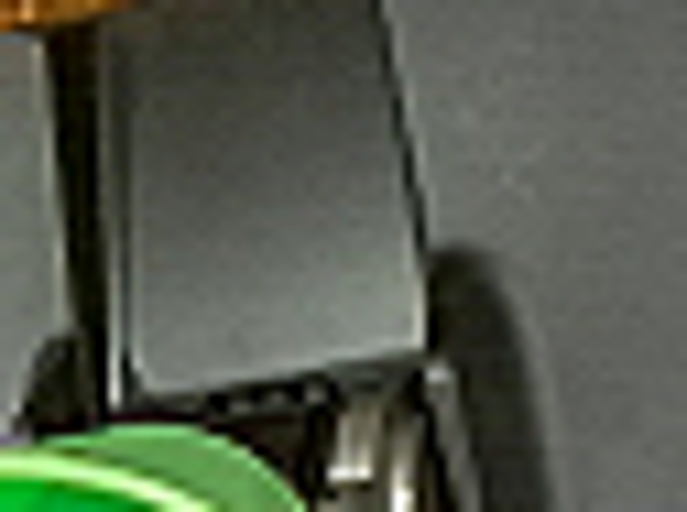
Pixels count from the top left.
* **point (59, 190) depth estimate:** 51 centimeters
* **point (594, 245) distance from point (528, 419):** 7 centimeters
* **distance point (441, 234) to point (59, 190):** 21 centimeters
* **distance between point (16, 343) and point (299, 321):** 15 centimeters
